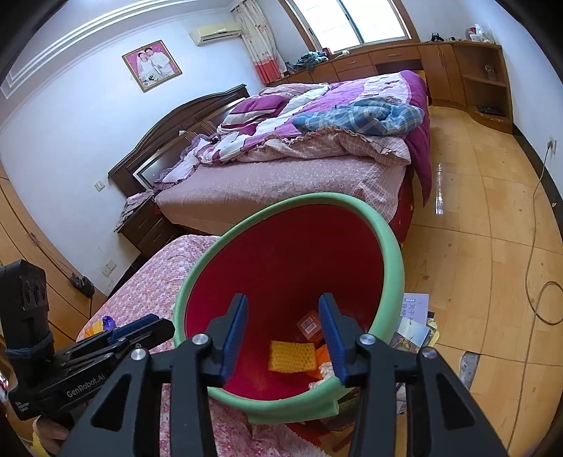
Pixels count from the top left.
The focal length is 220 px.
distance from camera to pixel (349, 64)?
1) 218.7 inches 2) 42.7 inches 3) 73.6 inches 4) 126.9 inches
3
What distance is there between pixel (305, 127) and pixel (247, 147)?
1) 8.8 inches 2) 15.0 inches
2
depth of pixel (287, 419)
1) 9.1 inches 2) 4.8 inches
2
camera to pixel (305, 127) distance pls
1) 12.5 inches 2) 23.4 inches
2
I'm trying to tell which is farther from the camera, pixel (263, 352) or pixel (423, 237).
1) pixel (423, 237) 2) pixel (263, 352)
1
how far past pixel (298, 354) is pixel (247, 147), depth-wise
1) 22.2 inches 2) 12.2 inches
1
